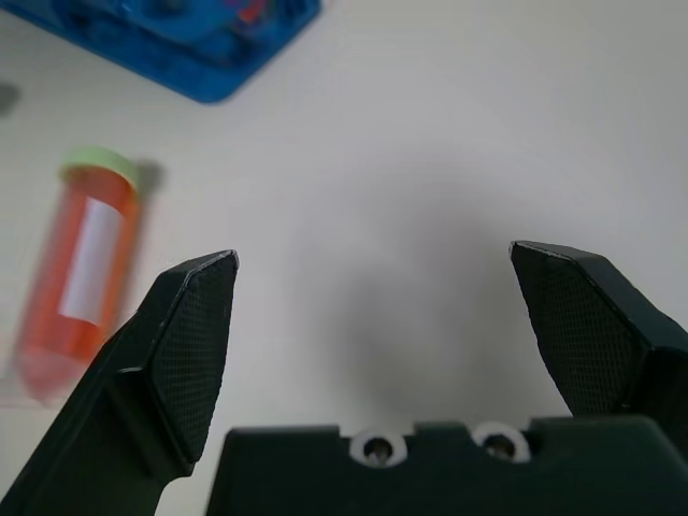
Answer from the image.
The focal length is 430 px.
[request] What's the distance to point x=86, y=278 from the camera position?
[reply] About 18.6 cm.
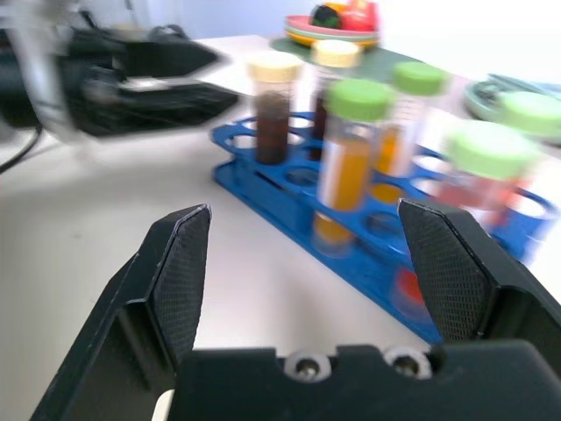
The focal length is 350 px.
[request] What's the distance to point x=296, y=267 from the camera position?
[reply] About 23.6 cm.
